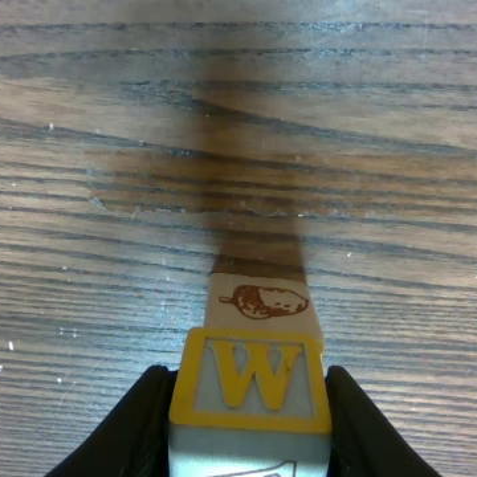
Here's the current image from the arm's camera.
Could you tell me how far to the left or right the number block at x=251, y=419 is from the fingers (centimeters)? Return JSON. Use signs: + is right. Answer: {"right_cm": 0.4}
